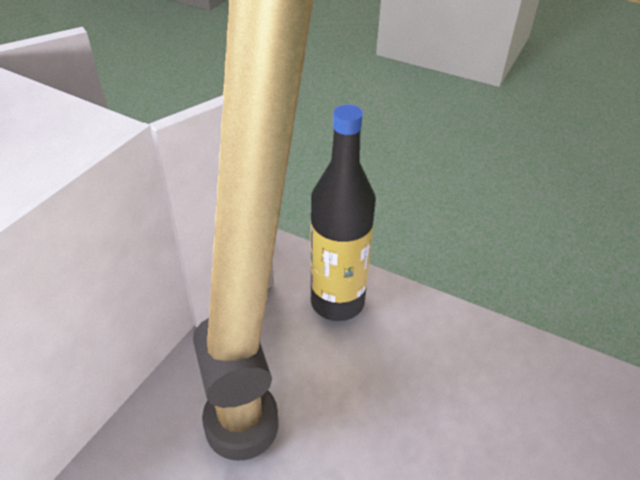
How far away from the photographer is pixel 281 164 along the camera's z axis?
41.8cm

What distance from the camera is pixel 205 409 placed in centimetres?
66.5

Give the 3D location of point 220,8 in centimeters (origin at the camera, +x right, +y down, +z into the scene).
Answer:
(-53.5, -124.4, 319.6)

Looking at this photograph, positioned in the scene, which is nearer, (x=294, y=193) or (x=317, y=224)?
(x=317, y=224)

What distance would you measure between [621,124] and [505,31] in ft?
2.021

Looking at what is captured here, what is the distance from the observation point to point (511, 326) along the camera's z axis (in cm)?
79.6

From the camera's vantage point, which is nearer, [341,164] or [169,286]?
[341,164]

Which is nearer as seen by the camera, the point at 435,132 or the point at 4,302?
the point at 4,302

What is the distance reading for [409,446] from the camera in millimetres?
674

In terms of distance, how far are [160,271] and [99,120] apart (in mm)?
184

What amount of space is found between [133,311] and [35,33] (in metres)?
2.826

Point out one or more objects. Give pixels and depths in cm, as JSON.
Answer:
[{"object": "bottle", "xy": [341, 224], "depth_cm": 67.2}]

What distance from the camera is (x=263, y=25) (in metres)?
0.342

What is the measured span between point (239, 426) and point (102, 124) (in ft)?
1.114

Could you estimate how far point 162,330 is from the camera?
28.49 inches

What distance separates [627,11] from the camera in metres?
3.248

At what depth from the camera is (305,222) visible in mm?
2014

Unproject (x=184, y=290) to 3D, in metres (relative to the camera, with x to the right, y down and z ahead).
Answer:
(-0.167, 0.062, 0.734)
